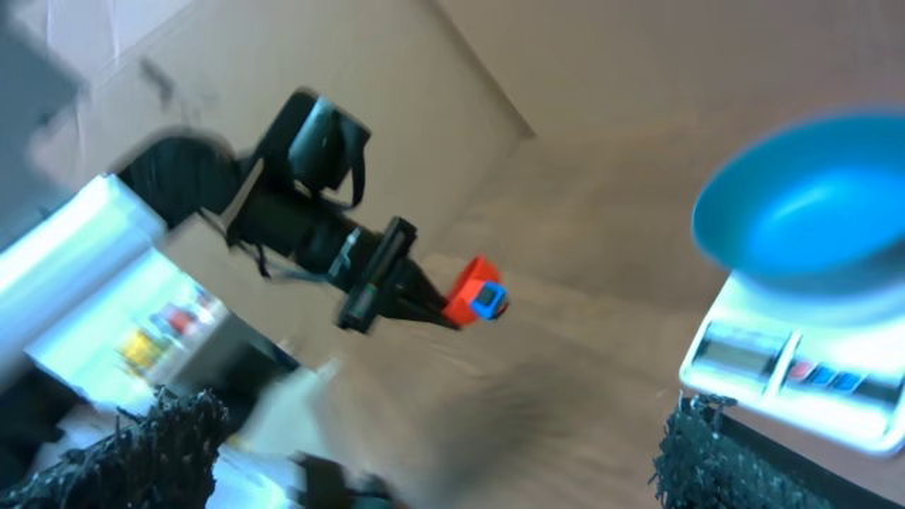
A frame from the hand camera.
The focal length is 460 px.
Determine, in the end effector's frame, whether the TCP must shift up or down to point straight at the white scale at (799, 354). down
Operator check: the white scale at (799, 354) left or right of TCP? right
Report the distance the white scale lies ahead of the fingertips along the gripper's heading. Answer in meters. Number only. 0.221
